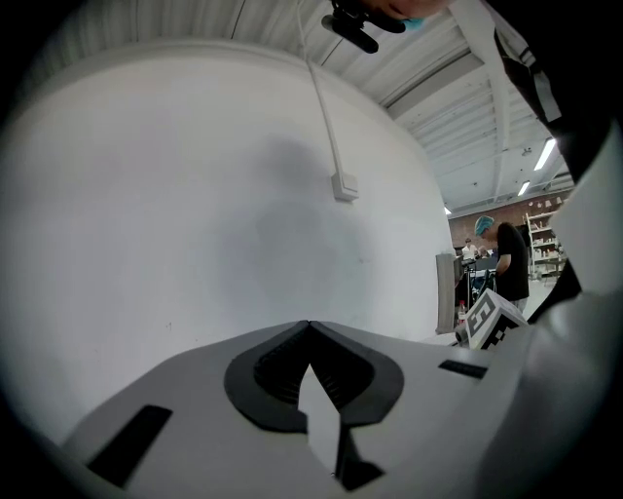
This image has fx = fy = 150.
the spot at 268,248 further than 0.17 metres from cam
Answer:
yes
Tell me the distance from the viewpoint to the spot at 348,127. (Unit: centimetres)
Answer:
61.1 centimetres
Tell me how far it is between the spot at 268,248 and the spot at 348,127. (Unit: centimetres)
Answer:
73.7 centimetres
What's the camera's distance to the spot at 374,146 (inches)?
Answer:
27.6 inches
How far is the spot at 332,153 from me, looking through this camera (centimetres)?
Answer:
50.8 centimetres
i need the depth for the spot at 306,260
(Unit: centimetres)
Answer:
39.2 centimetres
